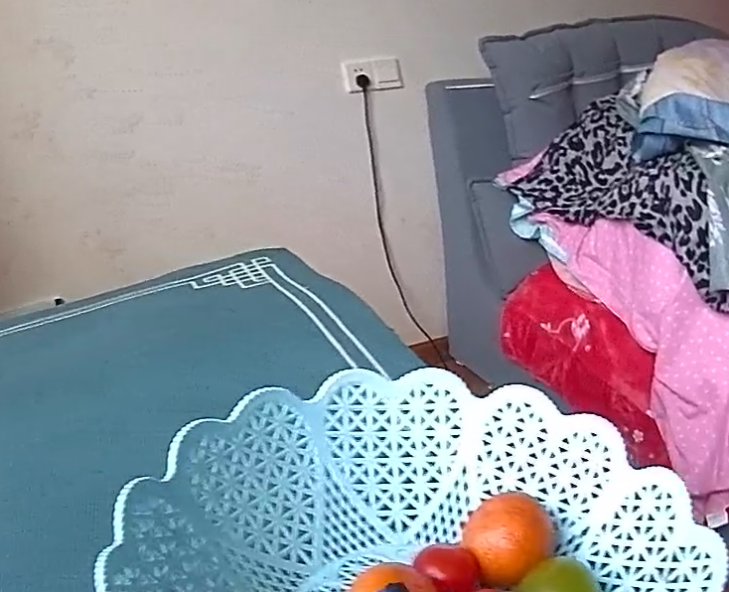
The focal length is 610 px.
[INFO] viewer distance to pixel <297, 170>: 164.7 centimetres
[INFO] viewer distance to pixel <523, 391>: 27.0 centimetres
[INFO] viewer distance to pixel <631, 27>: 180.1 centimetres
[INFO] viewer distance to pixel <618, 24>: 178.7 centimetres
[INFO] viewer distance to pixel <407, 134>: 176.3 centimetres
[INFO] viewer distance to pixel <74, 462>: 32.1 centimetres
